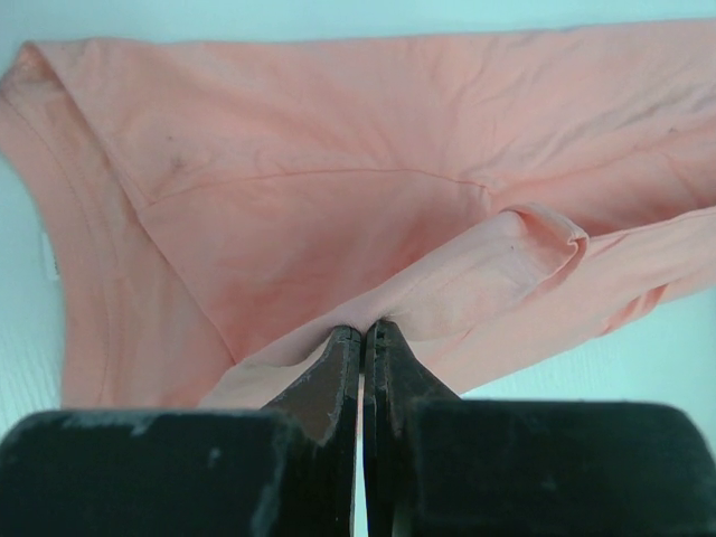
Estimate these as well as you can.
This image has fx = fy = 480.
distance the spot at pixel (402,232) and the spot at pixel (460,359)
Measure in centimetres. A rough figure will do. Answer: 9
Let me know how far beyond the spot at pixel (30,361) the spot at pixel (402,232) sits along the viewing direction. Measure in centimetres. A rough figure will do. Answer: 6
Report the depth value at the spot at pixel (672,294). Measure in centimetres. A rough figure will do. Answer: 38
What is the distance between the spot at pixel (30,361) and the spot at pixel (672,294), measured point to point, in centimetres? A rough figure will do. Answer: 44
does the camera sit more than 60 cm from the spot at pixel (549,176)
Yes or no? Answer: no
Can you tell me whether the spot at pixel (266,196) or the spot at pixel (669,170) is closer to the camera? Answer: spot at pixel (266,196)
